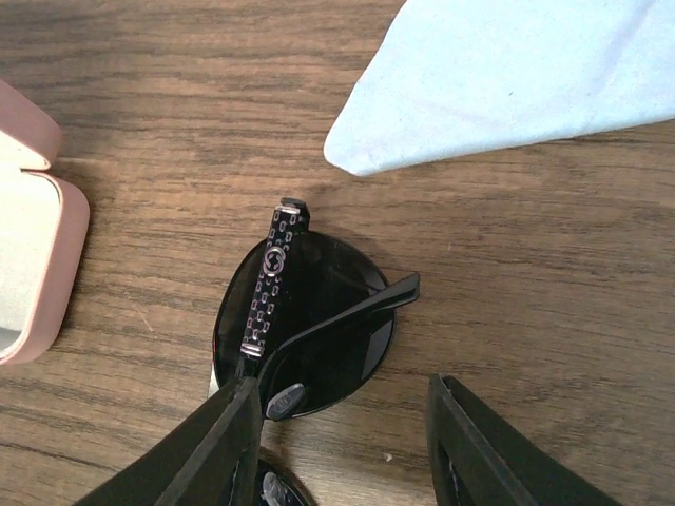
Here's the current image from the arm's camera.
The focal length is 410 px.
Do you need to move left to be aligned with the light blue cloth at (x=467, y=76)?
a) Yes
b) No
Answer: b) No
Give the vertical distance between the gripper's pointing direction and the pink case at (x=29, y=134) in the hand-mounted camera view.
a) down by 5 centimeters
b) up by 5 centimeters
Answer: b) up by 5 centimeters
Along the gripper frame's vertical axis, how far is the light blue cloth from where the gripper points?
a) down by 7 centimeters
b) up by 7 centimeters
Answer: b) up by 7 centimeters
If I wanted my jaws lined up with the pink case, how far would I slide sideways?
a) left by 10 centimeters
b) right by 10 centimeters
Answer: a) left by 10 centimeters
